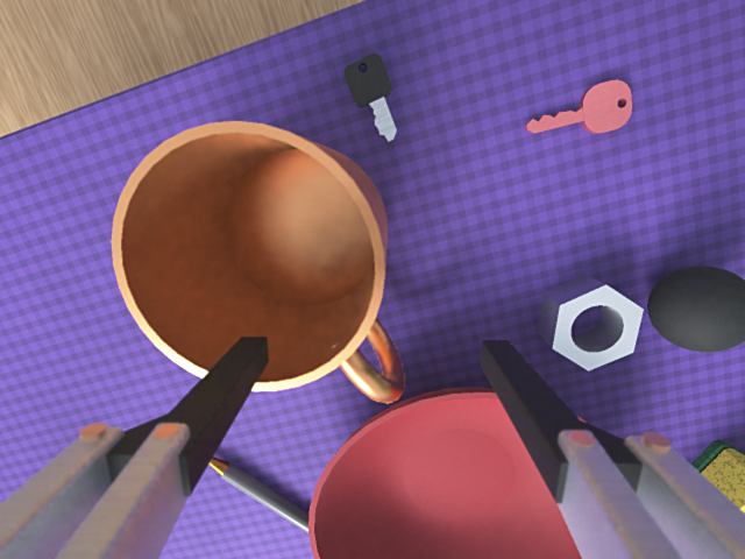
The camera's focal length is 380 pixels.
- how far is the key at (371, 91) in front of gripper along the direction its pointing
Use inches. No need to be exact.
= 3
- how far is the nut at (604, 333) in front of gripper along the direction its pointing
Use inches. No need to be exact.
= 2
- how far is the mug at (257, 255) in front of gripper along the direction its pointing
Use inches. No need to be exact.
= 3
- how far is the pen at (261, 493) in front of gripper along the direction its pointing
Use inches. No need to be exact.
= 3
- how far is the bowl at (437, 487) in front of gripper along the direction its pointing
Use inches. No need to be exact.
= 3
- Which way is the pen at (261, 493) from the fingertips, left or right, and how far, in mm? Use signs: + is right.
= -70
